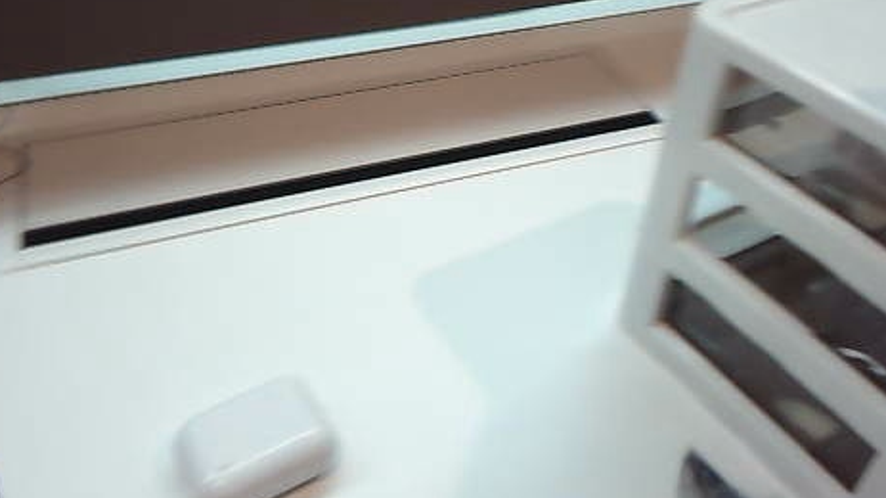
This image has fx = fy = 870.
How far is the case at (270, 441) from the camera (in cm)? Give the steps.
True span ≈ 5.8 cm
Opposite edges: (180, 484), (324, 417)
Span in pixels = √((324 − 180)² + (484 − 417)²) = 159 px
Depth = focal length × true span / span in pixels = 870 × 5.8 / 159 = 31.7 cm
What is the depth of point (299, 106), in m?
0.55
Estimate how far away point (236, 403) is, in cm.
33.6
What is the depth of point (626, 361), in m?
0.39
